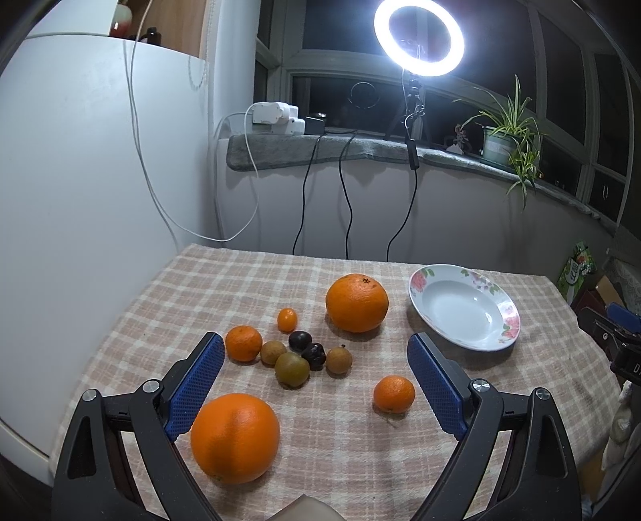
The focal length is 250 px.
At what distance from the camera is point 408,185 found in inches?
20.37

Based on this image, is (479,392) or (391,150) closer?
(479,392)

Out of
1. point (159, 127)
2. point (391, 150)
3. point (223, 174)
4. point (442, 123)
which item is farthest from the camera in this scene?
point (442, 123)

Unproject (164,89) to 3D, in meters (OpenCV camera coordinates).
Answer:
(-0.257, -0.299, 0.277)

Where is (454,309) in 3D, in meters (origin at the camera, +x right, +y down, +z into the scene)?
(0.199, 0.062, 0.312)

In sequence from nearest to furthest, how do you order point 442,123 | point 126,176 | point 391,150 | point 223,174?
point 126,176 < point 391,150 < point 223,174 < point 442,123

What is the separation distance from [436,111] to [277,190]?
1.059 m

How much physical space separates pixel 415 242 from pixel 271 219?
1.203 ft

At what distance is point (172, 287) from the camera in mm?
333

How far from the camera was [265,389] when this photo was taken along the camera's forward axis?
0.213m

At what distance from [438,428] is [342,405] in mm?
98

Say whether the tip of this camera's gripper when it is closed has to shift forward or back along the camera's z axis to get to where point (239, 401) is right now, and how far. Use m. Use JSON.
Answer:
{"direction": "forward", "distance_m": 0.022}

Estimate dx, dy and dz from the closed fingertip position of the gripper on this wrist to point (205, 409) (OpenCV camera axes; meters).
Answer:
(-0.079, 0.068, 0.011)

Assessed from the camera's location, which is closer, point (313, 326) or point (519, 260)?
point (313, 326)

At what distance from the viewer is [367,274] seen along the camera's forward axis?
0.392 meters

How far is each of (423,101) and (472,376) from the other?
129.0 cm

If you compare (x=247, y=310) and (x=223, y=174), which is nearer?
(x=247, y=310)

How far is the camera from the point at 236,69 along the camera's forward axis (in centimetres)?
50.0

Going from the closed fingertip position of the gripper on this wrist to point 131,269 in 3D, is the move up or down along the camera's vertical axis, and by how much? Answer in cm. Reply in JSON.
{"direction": "up", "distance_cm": 2.9}

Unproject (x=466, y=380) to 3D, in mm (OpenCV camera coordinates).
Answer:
(55, 42, 70)

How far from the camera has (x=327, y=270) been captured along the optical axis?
1.295 feet

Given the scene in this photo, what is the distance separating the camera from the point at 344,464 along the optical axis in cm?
15.1

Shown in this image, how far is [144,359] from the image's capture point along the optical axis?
21.7 centimetres

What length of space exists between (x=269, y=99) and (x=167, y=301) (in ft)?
3.634

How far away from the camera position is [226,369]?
22.9 centimetres

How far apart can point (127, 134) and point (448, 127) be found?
4.459ft

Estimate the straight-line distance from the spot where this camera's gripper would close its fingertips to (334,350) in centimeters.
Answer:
11.4
